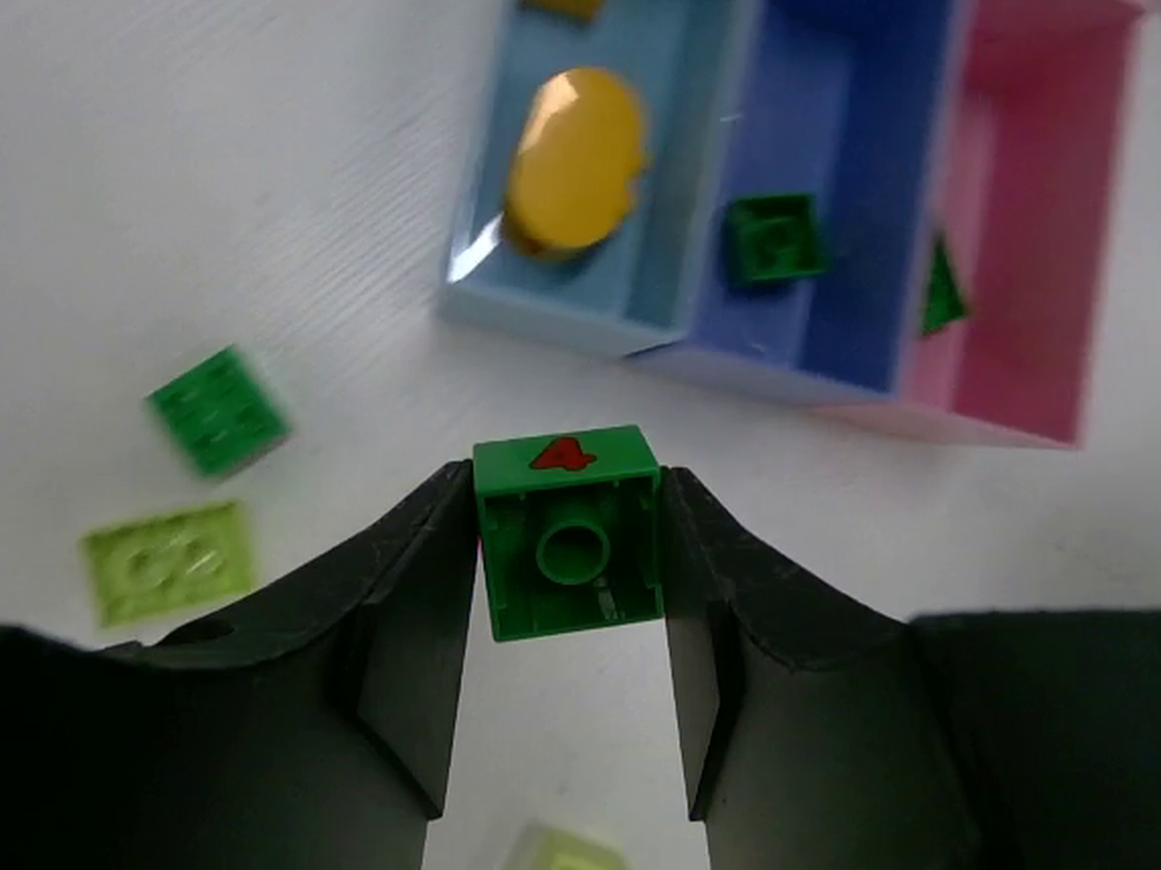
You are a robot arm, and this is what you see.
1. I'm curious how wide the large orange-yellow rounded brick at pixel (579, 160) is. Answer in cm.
4.1 cm
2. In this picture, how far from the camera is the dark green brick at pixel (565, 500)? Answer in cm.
13.8 cm
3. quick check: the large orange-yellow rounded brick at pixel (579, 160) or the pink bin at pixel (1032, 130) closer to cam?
The large orange-yellow rounded brick
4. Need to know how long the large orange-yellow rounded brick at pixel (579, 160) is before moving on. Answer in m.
0.066 m
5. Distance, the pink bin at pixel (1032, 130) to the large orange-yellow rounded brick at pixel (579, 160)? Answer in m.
0.197 m
